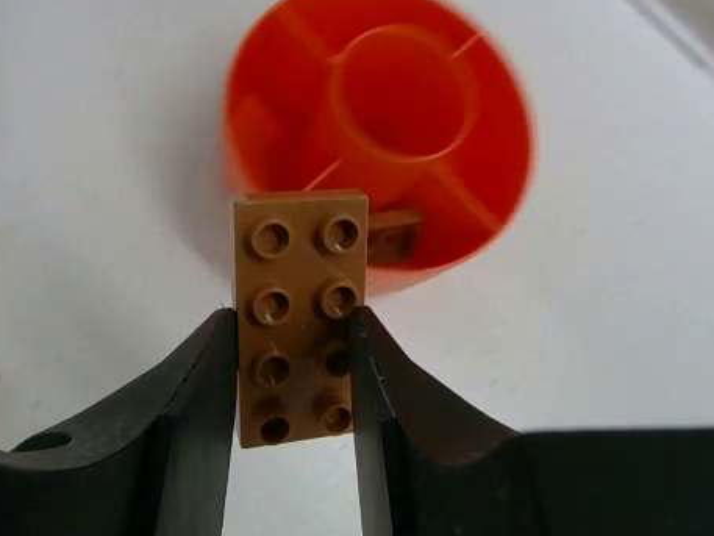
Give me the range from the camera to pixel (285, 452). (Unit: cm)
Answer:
Approx. 32.9 centimeters
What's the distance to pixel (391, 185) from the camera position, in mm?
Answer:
Approx. 275 millimeters
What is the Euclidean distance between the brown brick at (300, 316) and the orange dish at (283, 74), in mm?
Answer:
Approx. 196 millimeters
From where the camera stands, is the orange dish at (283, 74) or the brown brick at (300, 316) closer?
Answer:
The brown brick
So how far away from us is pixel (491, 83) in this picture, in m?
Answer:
Approx. 0.310 meters
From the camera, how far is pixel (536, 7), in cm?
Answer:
Approx. 44.6 centimeters
